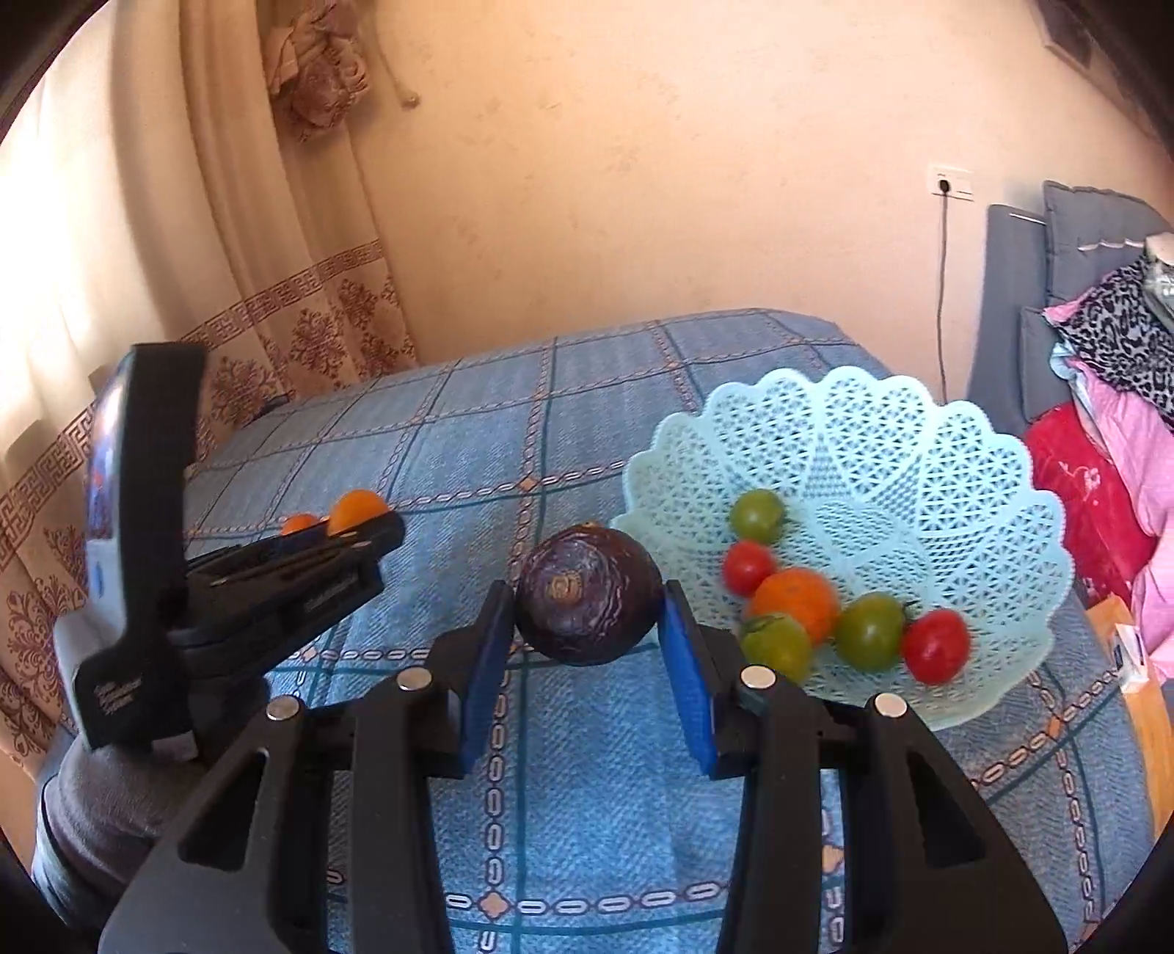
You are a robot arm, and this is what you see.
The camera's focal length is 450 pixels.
**Hauling the orange fruit at (797, 591) over to the dark purple fruit at (588, 594), which side of the orange fruit at (797, 591) is the leading side, right or left?
A. right
B. left**
B

**To approach the orange fruit at (797, 591), should a gripper at the image's centre head left or right in the picture?
A. left
B. right**
B

